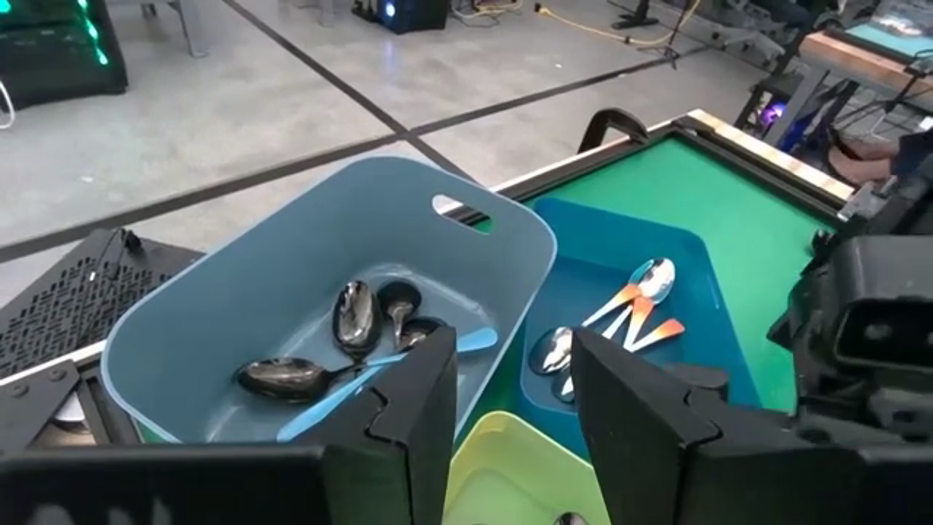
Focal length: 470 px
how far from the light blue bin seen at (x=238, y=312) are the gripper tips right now 27.0 cm
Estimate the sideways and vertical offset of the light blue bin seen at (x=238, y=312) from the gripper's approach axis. left by 16.9 cm / down by 8.3 cm
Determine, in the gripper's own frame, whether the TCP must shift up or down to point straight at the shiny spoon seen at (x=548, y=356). down
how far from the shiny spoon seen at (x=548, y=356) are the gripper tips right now 32.7 cm
